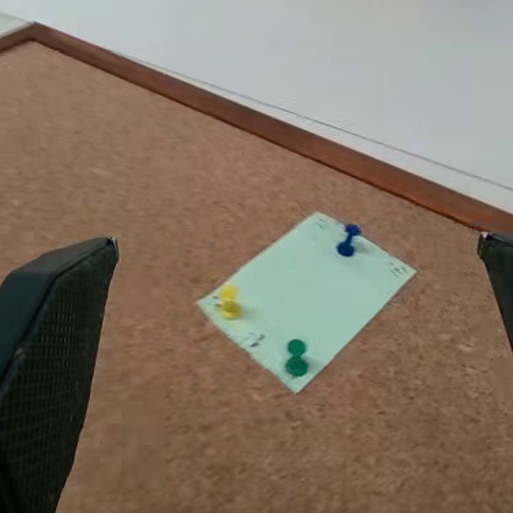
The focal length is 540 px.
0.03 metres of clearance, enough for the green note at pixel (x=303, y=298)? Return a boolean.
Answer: False
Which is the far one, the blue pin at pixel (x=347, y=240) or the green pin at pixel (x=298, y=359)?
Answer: The blue pin
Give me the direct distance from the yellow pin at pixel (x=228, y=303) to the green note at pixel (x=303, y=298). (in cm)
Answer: 2.9 centimetres
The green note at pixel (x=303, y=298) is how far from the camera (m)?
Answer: 0.203 metres
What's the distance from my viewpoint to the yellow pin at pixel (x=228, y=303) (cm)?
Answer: 19.9 centimetres
